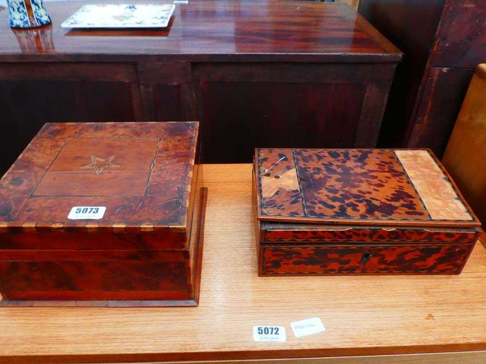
the wooden box with star inlay at 98,217 depth: 64.5 centimeters
the box lid at 97,180 depth: 70.4 centimeters
true length of the box front panel at 362,259: 28.1 centimeters
